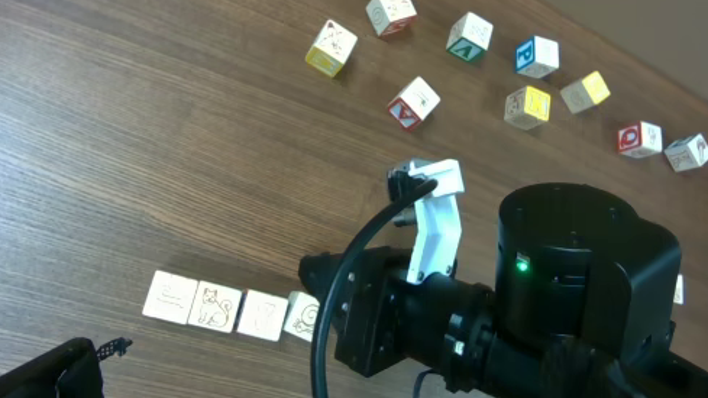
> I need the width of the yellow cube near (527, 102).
4.0 cm
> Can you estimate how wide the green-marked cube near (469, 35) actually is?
3.7 cm
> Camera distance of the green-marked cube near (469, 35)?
44.4 cm
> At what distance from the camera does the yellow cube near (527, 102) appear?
45.3 cm
